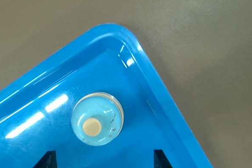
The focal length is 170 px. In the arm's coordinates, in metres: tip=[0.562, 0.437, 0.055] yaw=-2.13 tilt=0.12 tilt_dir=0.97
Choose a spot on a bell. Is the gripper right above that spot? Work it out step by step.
Bell: pixel (98, 119)
Going straight down, the gripper lands at: (108, 143)
Offset right in the image ≈ -0.009 m
Offset up in the image ≈ 0.030 m
Image right, in the arm's axes = (cos(yaw), sin(yaw)) = (cos(-2.13), sin(-2.13)) = (-0.531, -0.848)
Image up, in the arm's axes = (-sin(yaw), cos(yaw)) = (0.848, -0.531)
Move = offset right · image right + offset up · image up = -0.009 · (-0.531, -0.848) + 0.030 · (0.848, -0.531) = (0.030, -0.008) m
Goal = tip + move = (0.562, 0.437) + (0.030, -0.008) = (0.592, 0.429) m
Distance to move = √(0.030² + (-0.008)²) = 0.031 m
Lined up (within 0.02 m)? 0.031 ≥ 0.02, so no
